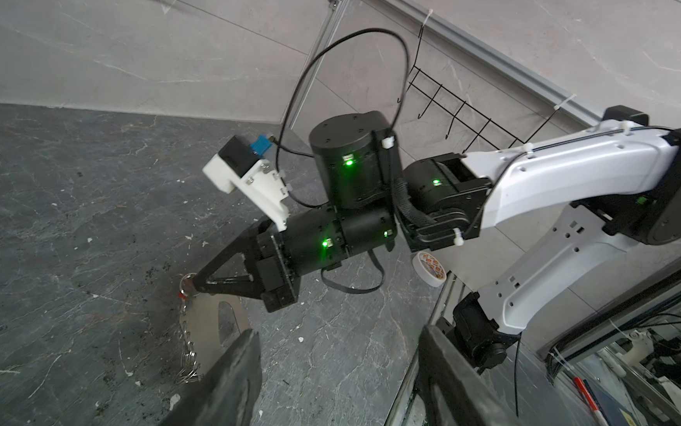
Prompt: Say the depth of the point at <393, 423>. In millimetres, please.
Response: 380 millimetres.

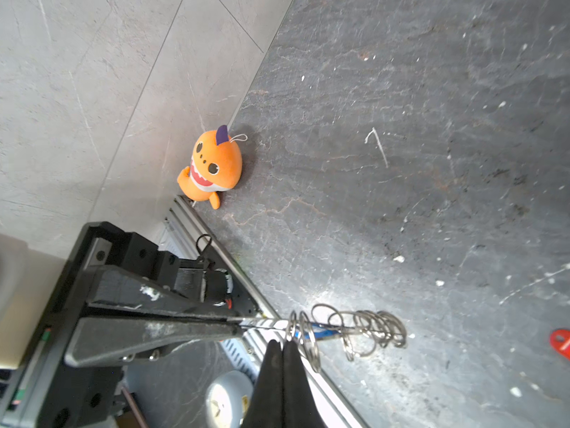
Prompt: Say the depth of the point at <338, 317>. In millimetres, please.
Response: 361 millimetres.

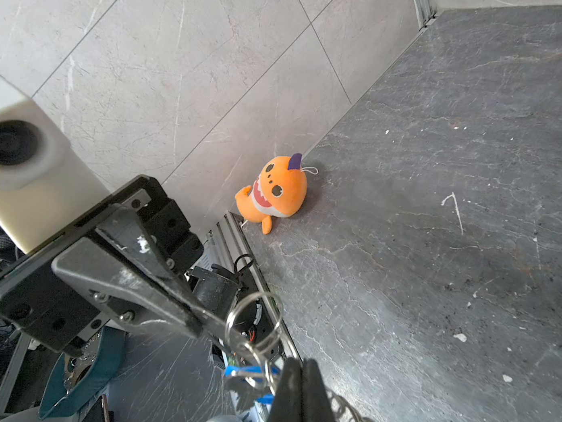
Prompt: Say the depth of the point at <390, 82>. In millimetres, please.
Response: 620 millimetres.

